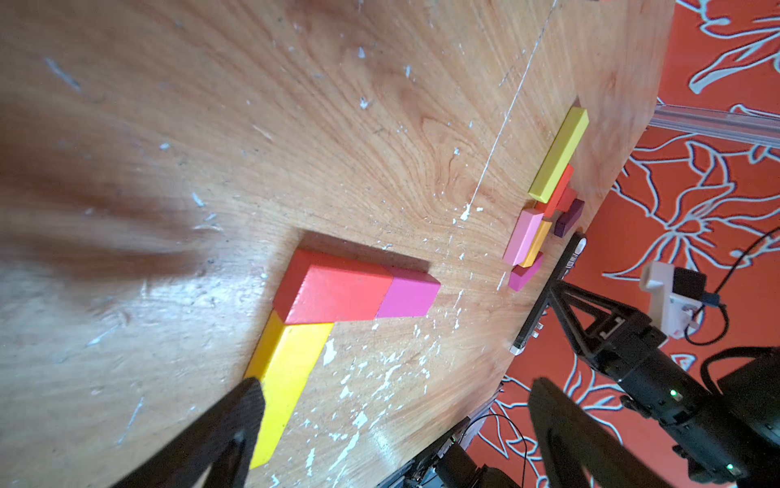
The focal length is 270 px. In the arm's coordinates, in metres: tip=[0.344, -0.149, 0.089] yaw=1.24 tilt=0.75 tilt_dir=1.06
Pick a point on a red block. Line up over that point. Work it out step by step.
Red block: at (331, 288)
Spot straight below the gripper: (314, 299)
Gap right in the image ≈ 0.009 m
Gap up in the image ≈ 0.000 m
Image right, in the arm's axes = (cos(yaw), sin(yaw)) = (cos(1.24), sin(1.24)) = (0.325, 0.946)
Image up, in the arm's axes = (-sin(yaw), cos(yaw)) = (-0.946, 0.325)
Move = gap right · image right + gap up · image up = 0.009 · (0.325, 0.946) + 0.000 · (-0.946, 0.325) = (0.003, 0.009) m
New position = tip + move = (0.344, -0.149) + (0.003, 0.009) = (0.347, -0.140) m
Length of the move = √(0.003² + 0.009²) = 0.009 m
Lined up before moving (within 0.02 m)? 0.009 < 0.02, so yes
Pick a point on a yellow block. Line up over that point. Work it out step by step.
Yellow block: at (575, 123)
Spot straight below the gripper: (314, 299)
Gap right in the image ≈ 0.289 m
Gap up in the image ≈ 0.030 m
Image right, in the arm's axes = (cos(yaw), sin(yaw)) = (cos(1.24), sin(1.24)) = (0.325, 0.946)
Image up, in the arm's axes = (-sin(yaw), cos(yaw)) = (-0.946, 0.325)
Move = gap right · image right + gap up · image up = 0.289 · (0.325, 0.946) + 0.030 · (-0.946, 0.325) = (0.066, 0.283) m
New position = tip + move = (0.344, -0.149) + (0.066, 0.283) = (0.410, 0.134) m
Length of the move = √(0.066² + 0.283²) = 0.291 m
Lined up before moving (within 0.02 m)? 0.291 ≥ 0.02, so no
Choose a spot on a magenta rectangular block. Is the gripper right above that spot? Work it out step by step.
Magenta rectangular block: at (529, 221)
Spot straight below the gripper: (314, 299)
Gap right in the image ≈ 0.244 m
Gap up in the image ≈ -0.057 m, after correcting for the viewing angle (in raw pixels, the point is above the landing spot)
Image right, in the arm's axes = (cos(yaw), sin(yaw)) = (cos(1.24), sin(1.24)) = (0.325, 0.946)
Image up, in the arm's axes = (-sin(yaw), cos(yaw)) = (-0.946, 0.325)
Move = gap right · image right + gap up · image up = 0.244 · (0.325, 0.946) + (-0.057) · (-0.946, 0.325) = (0.133, 0.212) m
New position = tip + move = (0.344, -0.149) + (0.133, 0.212) = (0.477, 0.063) m
Length of the move = √(0.133² + 0.212²) = 0.250 m
Lined up (within 0.02 m)? 0.250 ≥ 0.02, so no
